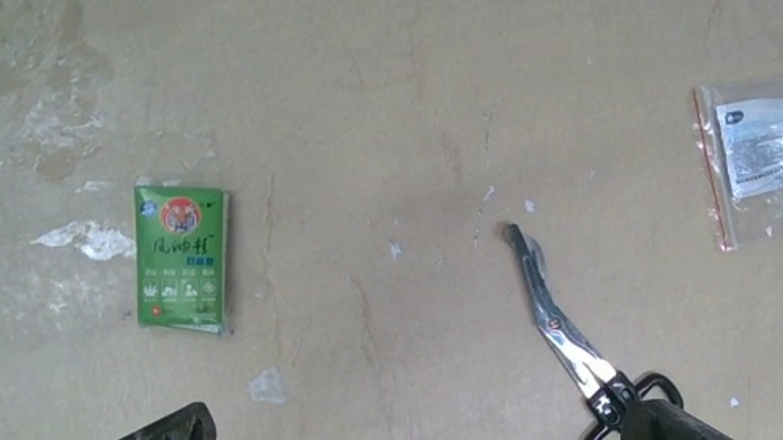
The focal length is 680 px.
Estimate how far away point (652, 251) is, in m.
0.362
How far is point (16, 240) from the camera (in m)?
0.273
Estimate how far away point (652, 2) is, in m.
0.354
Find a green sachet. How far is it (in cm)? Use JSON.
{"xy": [180, 256], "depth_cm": 27.3}
